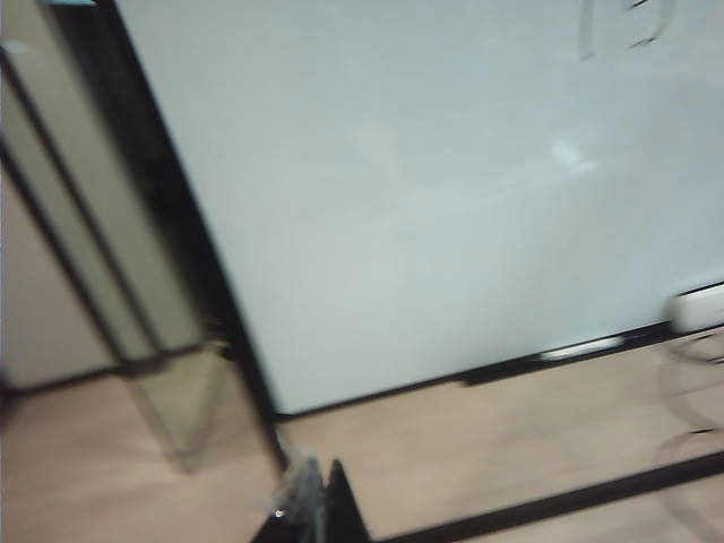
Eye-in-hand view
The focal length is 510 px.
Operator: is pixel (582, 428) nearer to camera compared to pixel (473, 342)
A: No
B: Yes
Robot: A: No
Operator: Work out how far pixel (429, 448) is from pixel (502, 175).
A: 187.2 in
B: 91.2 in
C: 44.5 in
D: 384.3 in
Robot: C: 44.5 in
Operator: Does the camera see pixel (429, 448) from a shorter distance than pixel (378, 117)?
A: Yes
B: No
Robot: B: No
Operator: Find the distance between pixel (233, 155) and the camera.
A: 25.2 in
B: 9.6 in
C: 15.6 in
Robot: A: 25.2 in
